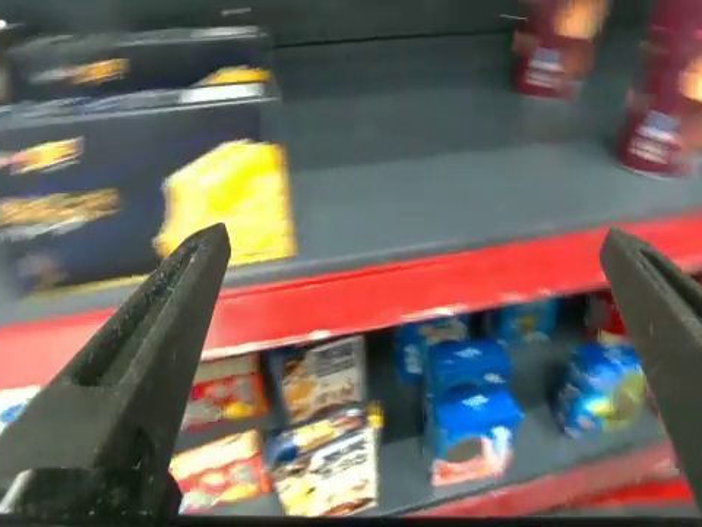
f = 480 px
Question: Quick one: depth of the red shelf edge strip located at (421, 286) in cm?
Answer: Approx. 32.2 cm.

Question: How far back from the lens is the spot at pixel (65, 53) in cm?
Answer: Approx. 33.7 cm.

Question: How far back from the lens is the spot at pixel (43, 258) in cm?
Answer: Approx. 28.2 cm.

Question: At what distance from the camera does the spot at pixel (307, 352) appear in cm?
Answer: Approx. 59.0 cm.

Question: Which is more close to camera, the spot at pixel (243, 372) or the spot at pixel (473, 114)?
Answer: The spot at pixel (473, 114).

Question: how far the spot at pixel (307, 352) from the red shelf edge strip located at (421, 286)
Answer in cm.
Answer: Approx. 30.1 cm.

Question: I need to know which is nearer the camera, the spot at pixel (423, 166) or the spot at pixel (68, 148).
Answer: The spot at pixel (68, 148).

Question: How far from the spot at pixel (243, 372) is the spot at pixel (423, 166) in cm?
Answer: Approx. 38.7 cm.

